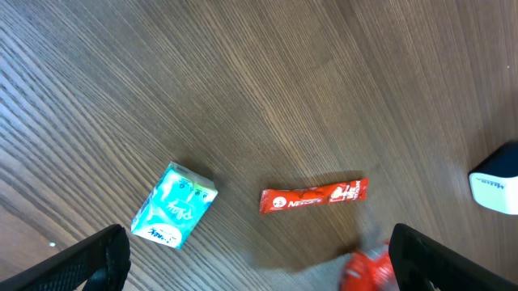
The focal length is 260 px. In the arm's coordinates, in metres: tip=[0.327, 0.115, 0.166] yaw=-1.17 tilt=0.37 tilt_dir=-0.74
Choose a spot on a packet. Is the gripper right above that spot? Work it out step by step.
Packet: at (184, 192)
Where the gripper would land: (197, 128)
Gap right in the image ≈ -0.019 m
Gap up in the image ≈ -0.054 m
Image right, in the arm's axes = (cos(yaw), sin(yaw)) = (cos(-1.17), sin(-1.17)) = (0.390, -0.921)
Image up, in the arm's axes = (-sin(yaw), cos(yaw)) = (0.921, 0.390)
Move = gap right · image right + gap up · image up = -0.019 · (0.390, -0.921) + (-0.054) · (0.921, 0.390) = (-0.057, -0.004) m
Goal = tip + move = (0.327, 0.115) + (-0.057, -0.004) = (0.270, 0.111) m
Distance to move = √((-0.057)² + (-0.004)²) = 0.057 m
Lined up (within 0.02 m)? 0.057 ≥ 0.02, so no
